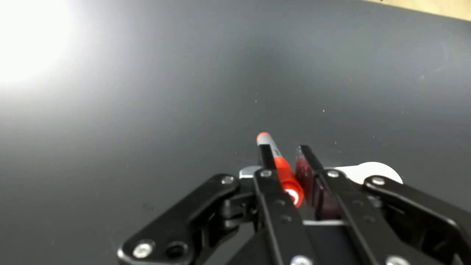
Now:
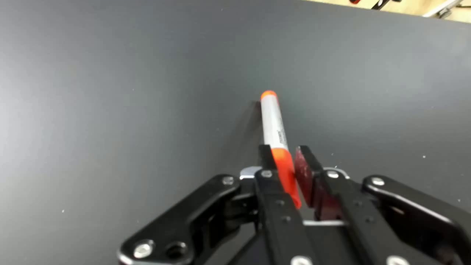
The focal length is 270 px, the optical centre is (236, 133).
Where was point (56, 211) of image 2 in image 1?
[113, 88]
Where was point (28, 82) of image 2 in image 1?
[108, 27]
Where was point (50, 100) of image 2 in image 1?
[116, 37]
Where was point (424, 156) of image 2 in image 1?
[322, 110]
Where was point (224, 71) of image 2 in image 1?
[205, 34]
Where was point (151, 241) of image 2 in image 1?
on the gripper
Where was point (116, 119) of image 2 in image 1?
[143, 52]
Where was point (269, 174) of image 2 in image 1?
on the gripper
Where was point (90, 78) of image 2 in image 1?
[134, 29]
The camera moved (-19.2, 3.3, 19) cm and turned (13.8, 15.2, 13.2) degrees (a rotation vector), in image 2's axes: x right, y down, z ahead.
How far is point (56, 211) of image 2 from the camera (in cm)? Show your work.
Match in image 1: (113, 88)
Lens distortion: small
Without the rotation = (113, 88) rotated by (-13.8, -15.2, -13.2) degrees = (11, 195)
Disparity in x = 11 − 56 = -45 px
Pixels from centre = 11 − 236 = -225 px
Depth = (focal length × move right − pixels from centre × move ahead) ÷ disparity = (270 × (-19.2) − (-225) × 19) ÷ (-45) = (-5184 − (-4275)) ÷ (-45) = -909 ÷ (-45) = 20.2 cm
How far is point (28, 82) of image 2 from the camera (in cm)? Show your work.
Match in image 1: (108, 27)
Lens distortion: small
Without the rotation = (108, 27) rotated by (-13.8, -15.2, -13.2) degrees = (-1, 128)
Disparity in y = 128 − 82 = 46 px
Pixels from centre = 128 − 133 = -5 px
Depth = (focal length × move down − pixels from centre × move ahead) ÷ disparity = (270 × 3.3 − (-5) × 19) ÷ 46 = (891 − (-95)) ÷ 46 = 986 ÷ 46 = 21.4 cm
